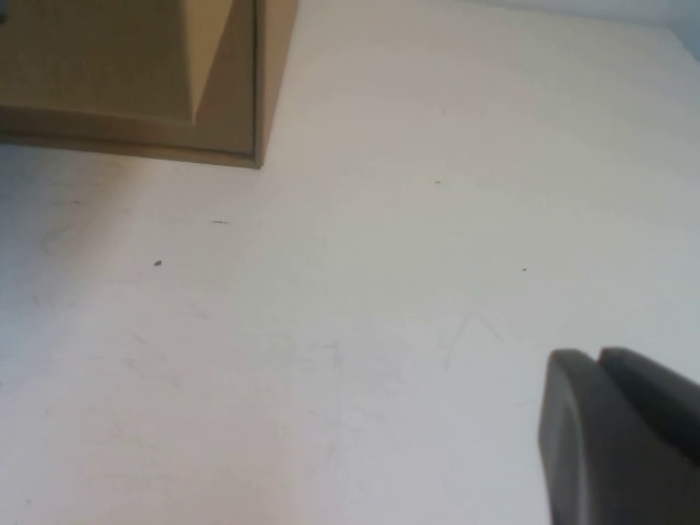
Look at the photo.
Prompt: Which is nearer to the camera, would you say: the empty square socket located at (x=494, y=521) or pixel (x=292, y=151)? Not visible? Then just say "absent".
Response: absent

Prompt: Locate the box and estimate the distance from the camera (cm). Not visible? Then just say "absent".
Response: (x=142, y=78), 19 cm

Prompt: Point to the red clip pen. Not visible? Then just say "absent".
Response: absent

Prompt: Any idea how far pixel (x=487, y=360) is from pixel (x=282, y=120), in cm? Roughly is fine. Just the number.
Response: 24

